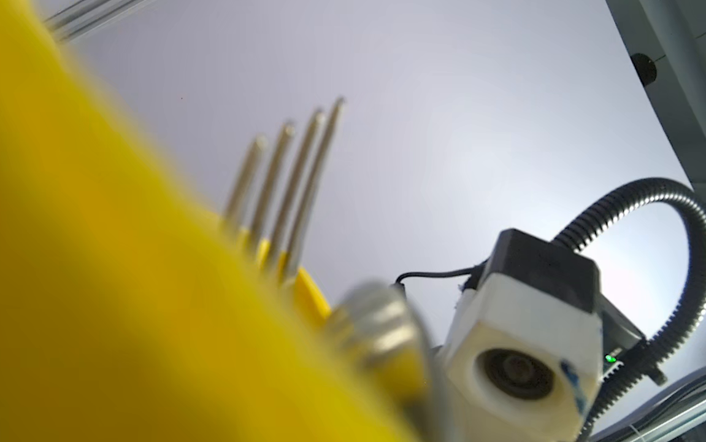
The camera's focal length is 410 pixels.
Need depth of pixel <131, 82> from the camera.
66.0 cm.
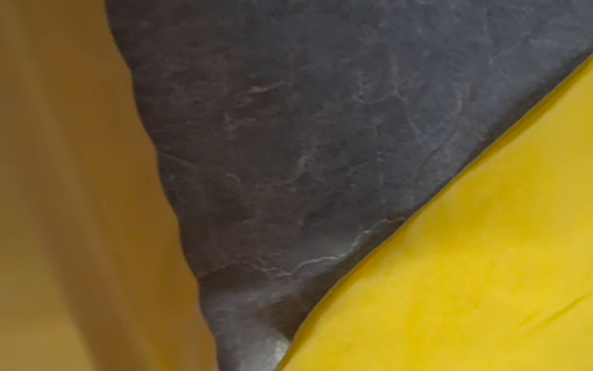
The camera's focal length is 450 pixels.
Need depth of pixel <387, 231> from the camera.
12.7 cm.
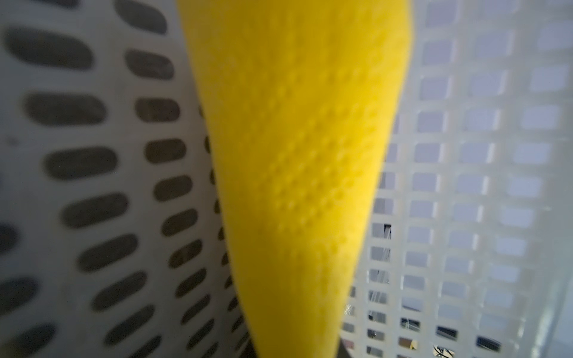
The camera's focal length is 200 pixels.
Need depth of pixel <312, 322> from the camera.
6.2 cm.
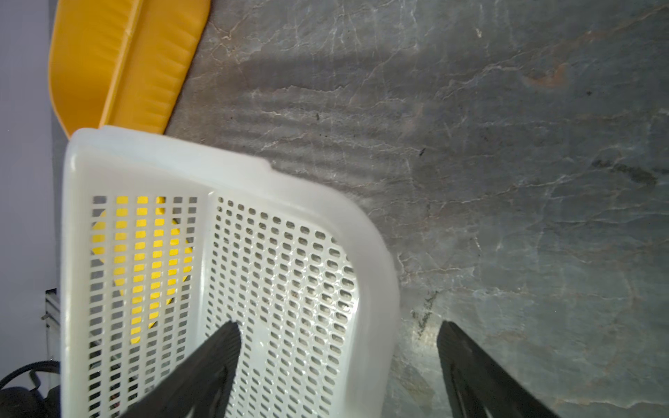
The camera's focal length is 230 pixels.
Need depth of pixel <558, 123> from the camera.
13.3 cm.
